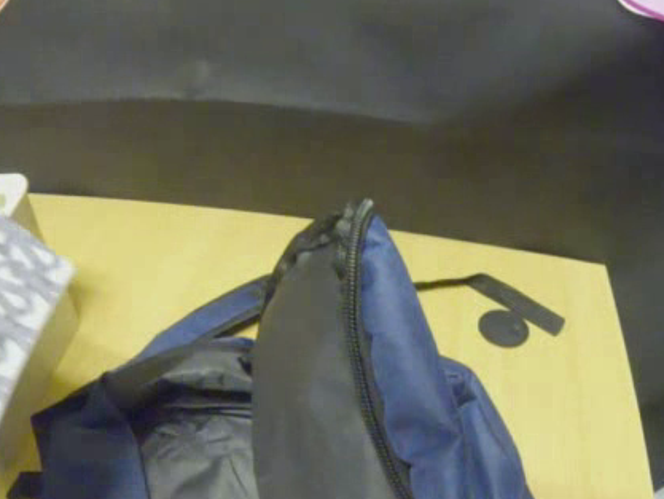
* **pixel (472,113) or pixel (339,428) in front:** pixel (339,428)
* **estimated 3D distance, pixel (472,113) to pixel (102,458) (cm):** 49
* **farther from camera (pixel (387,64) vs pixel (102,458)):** pixel (387,64)
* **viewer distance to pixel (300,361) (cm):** 18
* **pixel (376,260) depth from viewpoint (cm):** 17
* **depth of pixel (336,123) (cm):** 56
